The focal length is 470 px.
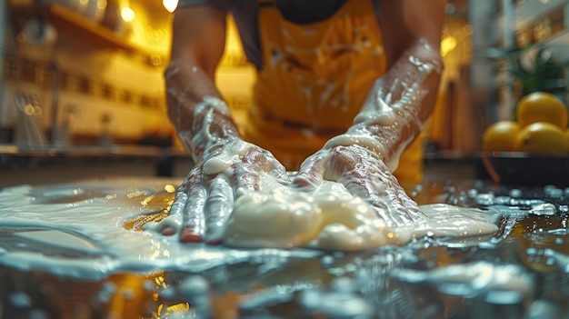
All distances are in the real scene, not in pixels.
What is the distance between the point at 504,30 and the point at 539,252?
7.73 feet

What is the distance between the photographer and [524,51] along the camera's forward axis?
1947mm

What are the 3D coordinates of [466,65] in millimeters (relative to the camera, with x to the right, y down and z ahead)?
(1072, -550, 2758)

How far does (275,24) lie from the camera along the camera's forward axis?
1162 millimetres

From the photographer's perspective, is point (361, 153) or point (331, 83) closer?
point (361, 153)

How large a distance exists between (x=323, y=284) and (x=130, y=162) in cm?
148

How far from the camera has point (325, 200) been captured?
0.38 metres

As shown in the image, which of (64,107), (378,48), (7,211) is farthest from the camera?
(64,107)

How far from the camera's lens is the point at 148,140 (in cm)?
323

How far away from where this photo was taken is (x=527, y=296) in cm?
26

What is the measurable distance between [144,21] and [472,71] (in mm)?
2280

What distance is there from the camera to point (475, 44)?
272 centimetres

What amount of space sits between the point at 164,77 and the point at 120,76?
2351 mm

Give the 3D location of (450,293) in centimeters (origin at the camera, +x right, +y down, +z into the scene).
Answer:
(9, 8, 27)

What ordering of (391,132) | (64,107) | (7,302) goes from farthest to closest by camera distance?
(64,107), (391,132), (7,302)

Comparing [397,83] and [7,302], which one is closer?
[7,302]

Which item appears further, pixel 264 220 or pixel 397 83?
pixel 397 83

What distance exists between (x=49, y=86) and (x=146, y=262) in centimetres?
231

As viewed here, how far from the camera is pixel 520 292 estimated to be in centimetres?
27

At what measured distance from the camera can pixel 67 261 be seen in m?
0.32

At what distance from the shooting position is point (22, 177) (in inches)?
42.4

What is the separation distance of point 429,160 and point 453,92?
1040 millimetres

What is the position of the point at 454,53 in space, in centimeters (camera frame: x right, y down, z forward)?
(118, -74, 327)
